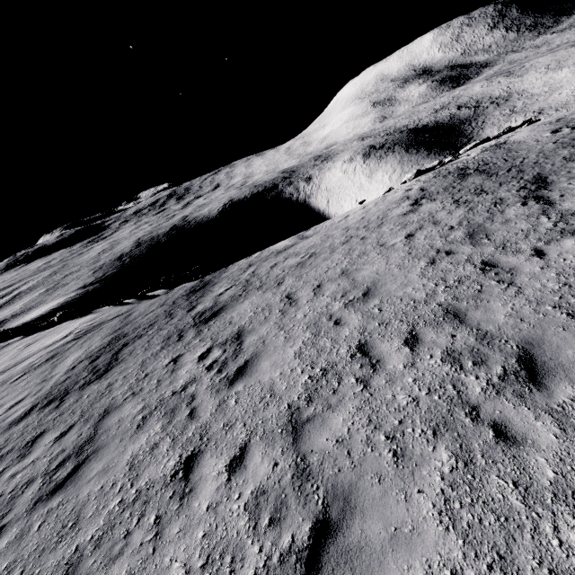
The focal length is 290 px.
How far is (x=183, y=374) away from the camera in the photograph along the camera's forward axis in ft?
26.6

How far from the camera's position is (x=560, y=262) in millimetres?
6434

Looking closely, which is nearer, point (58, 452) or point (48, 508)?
point (48, 508)

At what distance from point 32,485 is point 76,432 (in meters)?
1.30

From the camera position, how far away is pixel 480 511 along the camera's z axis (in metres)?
3.31

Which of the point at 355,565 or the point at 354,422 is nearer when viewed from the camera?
the point at 355,565

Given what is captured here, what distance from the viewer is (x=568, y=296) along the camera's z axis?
5.54 m

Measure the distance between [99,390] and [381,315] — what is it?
349 inches

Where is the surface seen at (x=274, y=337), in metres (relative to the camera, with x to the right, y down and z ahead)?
(-0.36, 1.40, 8.05)

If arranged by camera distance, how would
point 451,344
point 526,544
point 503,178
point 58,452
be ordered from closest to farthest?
point 526,544
point 451,344
point 58,452
point 503,178

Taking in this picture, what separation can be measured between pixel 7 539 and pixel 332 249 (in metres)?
11.9

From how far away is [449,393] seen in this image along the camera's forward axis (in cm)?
470

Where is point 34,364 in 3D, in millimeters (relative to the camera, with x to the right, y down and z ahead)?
(-11924, 3622, 13555)

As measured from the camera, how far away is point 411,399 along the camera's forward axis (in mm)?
4859

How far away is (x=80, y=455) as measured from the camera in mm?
6688

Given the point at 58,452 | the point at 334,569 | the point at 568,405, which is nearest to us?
the point at 334,569

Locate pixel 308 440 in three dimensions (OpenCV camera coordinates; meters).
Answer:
(0.36, 2.61, 4.89)

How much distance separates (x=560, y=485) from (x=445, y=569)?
5.31ft

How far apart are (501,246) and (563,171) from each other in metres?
6.08

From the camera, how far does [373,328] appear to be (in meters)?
6.83

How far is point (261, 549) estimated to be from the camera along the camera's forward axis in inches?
149

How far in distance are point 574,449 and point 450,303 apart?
11.5ft

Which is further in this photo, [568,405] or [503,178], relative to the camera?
[503,178]
